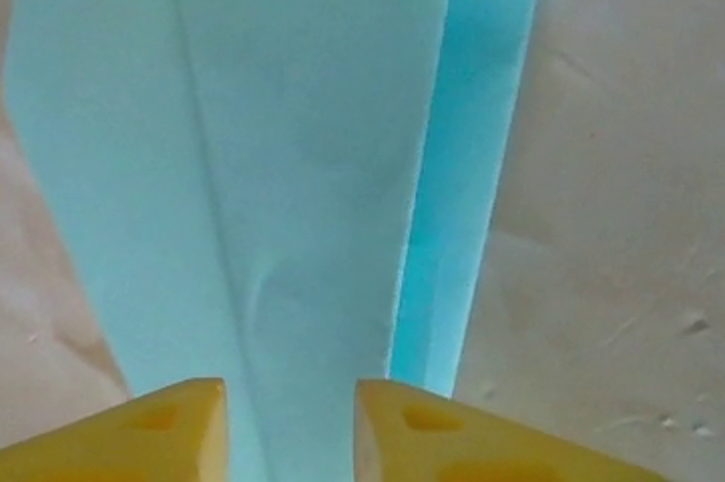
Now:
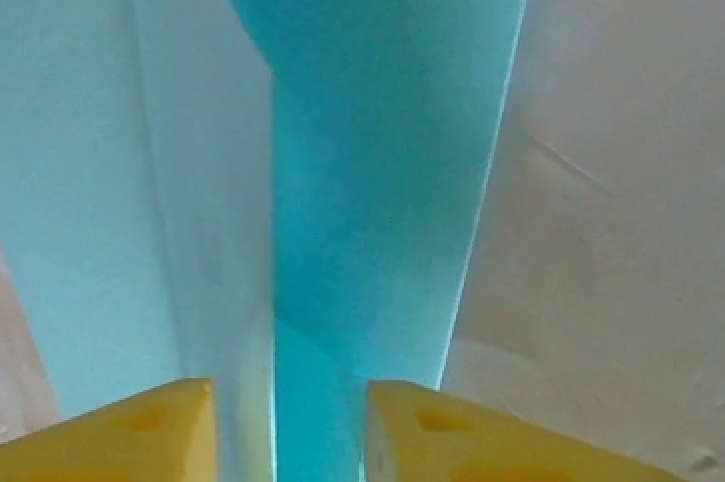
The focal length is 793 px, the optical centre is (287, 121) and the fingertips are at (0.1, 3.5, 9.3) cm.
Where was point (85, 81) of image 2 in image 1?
[126, 10]
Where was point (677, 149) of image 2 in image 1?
[679, 51]
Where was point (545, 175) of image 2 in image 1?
[561, 78]
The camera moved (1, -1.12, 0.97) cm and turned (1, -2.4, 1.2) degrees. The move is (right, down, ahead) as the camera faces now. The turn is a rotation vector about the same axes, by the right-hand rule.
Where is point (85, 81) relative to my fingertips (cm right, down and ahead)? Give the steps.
Same point in image 1: (126, 10)
Lens distortion: small
Corrected for the turn = (126, 10) rotated by (-1, 2.4, -1.2) degrees = (159, 28)
Parallax in x = 159 - 85 = 74 px
Pixels from centre = 159 - 287 = -128 px
Depth = (focal length · move right - pixels from centre · move ahead) / parallax = (793 · 1 - (-128) · 0.97) / 74 = (793 - (-124.16)) / 74 = 917.16 / 74 = 12.4 cm
Right of the camera = (x - centre x) · depth / focal length = (85 - 287) · 12.4 / 793 = -3.2 cm
Down from the camera = (y - centre y) · depth / focal length = (81 - 121) · 12.4 / 793 = -0.6 cm
From the fingertips = (right, down, depth) - fingertips = (-3.2, -0.6, 12.4) - (0.1, 3.5, 9.3) = (-3.3, -4.1, 3.1) cm
Would the fingertips close on that exact spot? no
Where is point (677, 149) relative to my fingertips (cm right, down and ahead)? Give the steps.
Same point in image 1: (679, 51)
Lens distortion: small
Corrected for the turn = (679, 51) rotated by (-1, 2.4, -1.2) degrees = (719, 55)
Parallax in y = 55 - 149 = -94 px
Pixels from centre = 55 - 121 = -66 px
Depth = (focal length · move down - pixels from centre · move ahead) / parallax = (793 · (-1.12) - (-66) · 0.97) / (-94) = (-888.16 - (-64.02)) / (-94) = -824.14 / (-94) = 8.8 cm
Right of the camera = (x - centre x) · depth / focal length = (677 - 287) · 8.8 / 793 = 4.3 cm
Down from the camera = (y - centre y) · depth / focal length = (149 - 121) · 8.8 / 793 = 0.3 cm
From the fingertips = (right, down, depth) - fingertips = (4.3, 0.3, 8.8) - (0.1, 3.5, 9.3) = (4.2, -3.2, -0.5) cm
Would the fingertips close on that exact spot? no
